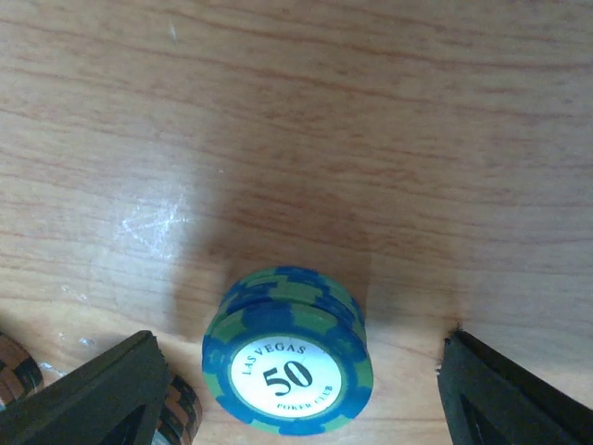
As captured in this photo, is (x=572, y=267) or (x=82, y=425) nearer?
(x=82, y=425)

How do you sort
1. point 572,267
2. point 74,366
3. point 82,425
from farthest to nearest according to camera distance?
point 74,366
point 572,267
point 82,425

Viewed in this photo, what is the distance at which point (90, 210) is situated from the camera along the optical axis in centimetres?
9.0

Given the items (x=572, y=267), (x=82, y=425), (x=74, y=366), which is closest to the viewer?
(x=82, y=425)

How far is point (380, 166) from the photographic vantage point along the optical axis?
0.077m

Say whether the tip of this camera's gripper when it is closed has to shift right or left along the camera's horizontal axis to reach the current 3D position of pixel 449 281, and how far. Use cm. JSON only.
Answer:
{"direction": "right", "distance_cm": 3.6}

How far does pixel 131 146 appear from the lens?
0.268 ft

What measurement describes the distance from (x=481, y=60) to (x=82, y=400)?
94 mm

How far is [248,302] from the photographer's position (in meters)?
0.081

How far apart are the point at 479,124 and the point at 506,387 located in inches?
1.95

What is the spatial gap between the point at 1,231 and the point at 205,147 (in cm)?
6.3

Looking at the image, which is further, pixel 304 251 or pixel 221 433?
pixel 221 433

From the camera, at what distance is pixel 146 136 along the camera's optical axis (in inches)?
3.16

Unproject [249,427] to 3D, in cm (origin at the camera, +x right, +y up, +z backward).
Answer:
(-1.5, -6.7, -11.7)

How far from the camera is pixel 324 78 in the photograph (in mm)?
71

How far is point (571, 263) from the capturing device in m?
0.082

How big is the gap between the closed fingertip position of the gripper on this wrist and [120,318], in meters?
0.052

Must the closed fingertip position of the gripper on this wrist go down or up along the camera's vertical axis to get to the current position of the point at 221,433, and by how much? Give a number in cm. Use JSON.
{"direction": "down", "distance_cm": 3.6}

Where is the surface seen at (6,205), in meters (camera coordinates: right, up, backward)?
(-0.074, 0.004, -0.092)

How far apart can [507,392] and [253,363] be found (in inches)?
1.97

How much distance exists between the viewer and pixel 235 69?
7.2 cm

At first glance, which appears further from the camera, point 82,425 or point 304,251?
point 304,251

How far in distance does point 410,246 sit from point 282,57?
0.050 metres

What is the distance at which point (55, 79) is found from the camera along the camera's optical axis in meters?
0.077

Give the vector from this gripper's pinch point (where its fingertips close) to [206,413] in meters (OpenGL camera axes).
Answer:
(-0.030, -0.028, -0.021)

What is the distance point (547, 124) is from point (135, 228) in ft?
0.308

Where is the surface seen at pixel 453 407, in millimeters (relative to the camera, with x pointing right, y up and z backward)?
(37, -44, -85)
